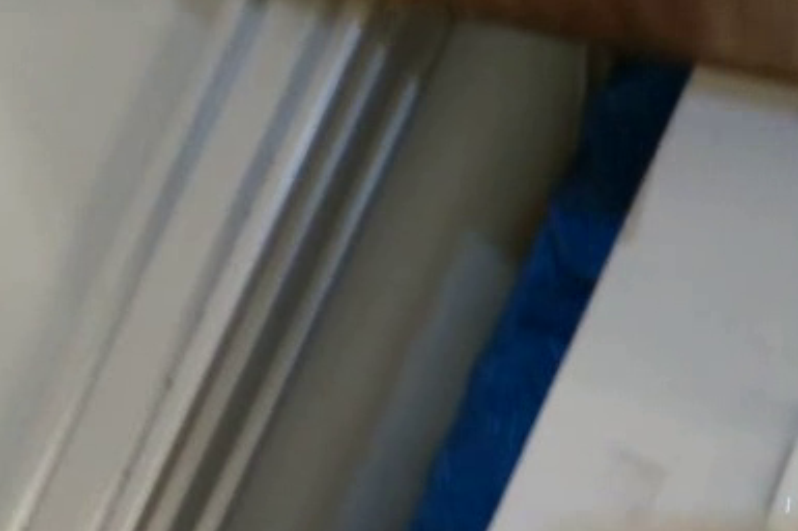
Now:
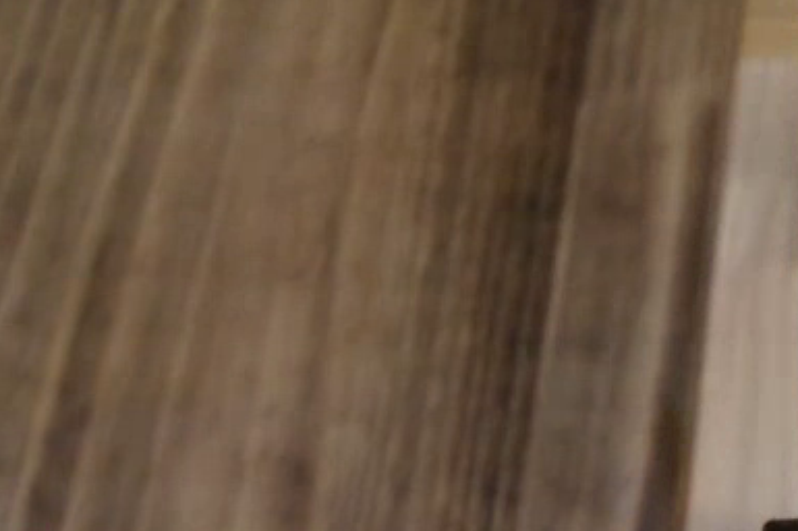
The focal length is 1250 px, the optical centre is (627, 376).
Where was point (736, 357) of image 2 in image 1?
out of view
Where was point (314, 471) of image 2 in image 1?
out of view
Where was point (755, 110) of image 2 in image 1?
out of view
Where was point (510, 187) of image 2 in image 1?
out of view
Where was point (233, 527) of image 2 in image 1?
out of view
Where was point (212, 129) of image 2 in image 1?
out of view
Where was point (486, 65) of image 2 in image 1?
out of view
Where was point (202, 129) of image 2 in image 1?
out of view
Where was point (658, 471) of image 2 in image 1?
out of view
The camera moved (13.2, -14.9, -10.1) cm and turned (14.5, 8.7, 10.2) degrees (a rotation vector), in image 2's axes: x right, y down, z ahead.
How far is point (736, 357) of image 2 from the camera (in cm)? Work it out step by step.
Same point in image 1: out of view, so can't triangulate
Depth ≈ 49.9 cm
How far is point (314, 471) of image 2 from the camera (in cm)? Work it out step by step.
Same point in image 1: out of view, so can't triangulate
Depth ≈ 40.1 cm
